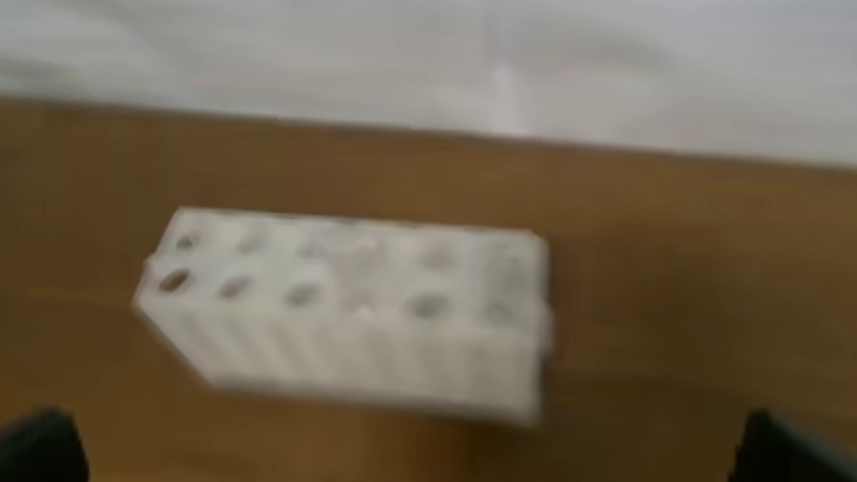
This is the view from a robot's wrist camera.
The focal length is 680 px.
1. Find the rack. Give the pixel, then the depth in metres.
(348, 321), 0.292 metres
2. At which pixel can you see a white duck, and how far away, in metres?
I can't spot any white duck.
